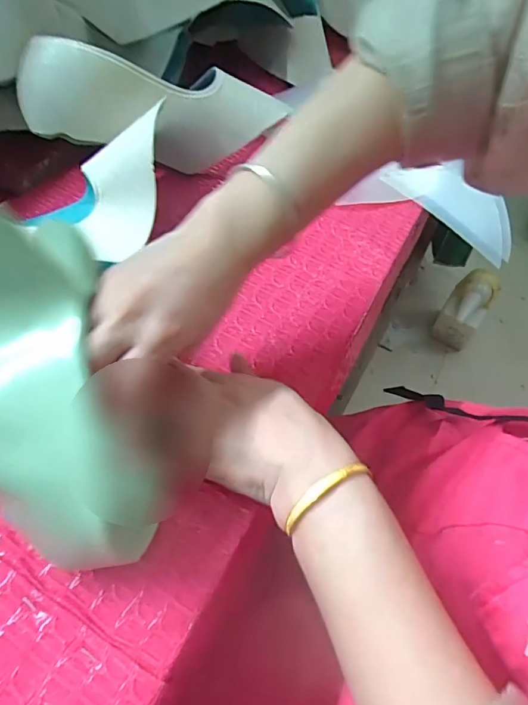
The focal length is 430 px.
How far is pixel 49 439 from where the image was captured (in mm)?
196

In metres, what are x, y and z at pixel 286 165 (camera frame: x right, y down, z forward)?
(0.013, -0.104, 0.240)

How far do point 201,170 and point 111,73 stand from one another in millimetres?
111

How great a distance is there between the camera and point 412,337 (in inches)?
51.18

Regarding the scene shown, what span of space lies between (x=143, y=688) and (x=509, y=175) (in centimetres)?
34.5

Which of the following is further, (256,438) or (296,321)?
(296,321)

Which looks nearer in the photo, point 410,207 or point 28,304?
point 28,304

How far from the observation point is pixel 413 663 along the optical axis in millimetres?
169

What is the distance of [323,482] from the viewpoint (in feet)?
0.693

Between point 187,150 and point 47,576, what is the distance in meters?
0.378

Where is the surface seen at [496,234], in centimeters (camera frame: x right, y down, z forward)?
(21.5, -10.9, 40.0)

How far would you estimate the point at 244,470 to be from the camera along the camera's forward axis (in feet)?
0.773

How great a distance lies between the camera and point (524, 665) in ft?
0.694

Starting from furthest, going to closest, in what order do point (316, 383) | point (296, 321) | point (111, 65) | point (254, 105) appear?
point (254, 105)
point (111, 65)
point (296, 321)
point (316, 383)

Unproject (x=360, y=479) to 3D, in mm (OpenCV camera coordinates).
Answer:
(48, 63, 214)

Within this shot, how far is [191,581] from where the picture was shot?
0.235 metres

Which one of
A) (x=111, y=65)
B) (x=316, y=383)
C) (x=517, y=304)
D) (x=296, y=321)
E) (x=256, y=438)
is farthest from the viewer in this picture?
(x=517, y=304)

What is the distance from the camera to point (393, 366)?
127.8 cm

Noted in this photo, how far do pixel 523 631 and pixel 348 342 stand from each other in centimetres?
19.8

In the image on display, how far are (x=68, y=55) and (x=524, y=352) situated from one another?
1353mm

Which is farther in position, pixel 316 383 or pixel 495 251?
pixel 495 251

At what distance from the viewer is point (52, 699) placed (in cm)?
20.2

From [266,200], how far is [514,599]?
24.0 centimetres
